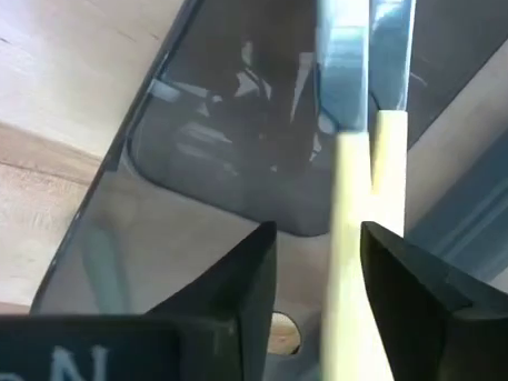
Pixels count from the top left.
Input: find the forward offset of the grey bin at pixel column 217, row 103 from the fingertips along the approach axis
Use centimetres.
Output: 5.8 centimetres along the approach axis.
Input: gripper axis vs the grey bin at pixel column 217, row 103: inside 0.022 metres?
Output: nope
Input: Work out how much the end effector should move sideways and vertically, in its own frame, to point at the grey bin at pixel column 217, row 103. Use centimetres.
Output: It's 4.2 centimetres left and 3.1 centimetres up.
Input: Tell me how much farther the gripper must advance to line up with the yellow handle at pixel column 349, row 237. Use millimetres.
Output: The yellow handle at pixel column 349, row 237: 13 millimetres.
